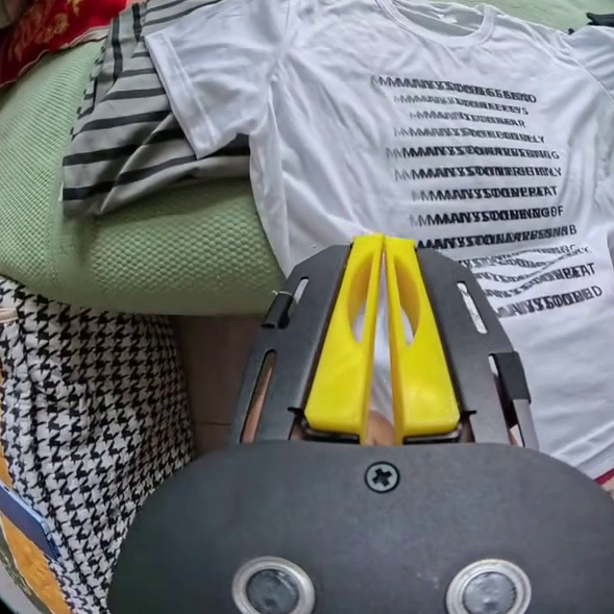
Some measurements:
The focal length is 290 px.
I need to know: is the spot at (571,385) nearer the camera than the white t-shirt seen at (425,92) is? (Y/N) Y
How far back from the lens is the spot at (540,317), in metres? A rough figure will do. approx. 0.22 metres
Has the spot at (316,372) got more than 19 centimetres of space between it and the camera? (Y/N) N
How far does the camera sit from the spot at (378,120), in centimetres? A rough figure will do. approx. 28 centimetres
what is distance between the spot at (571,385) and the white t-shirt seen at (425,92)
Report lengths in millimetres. approx. 383 millimetres
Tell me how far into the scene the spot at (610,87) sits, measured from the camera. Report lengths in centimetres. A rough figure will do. approx. 19 centimetres
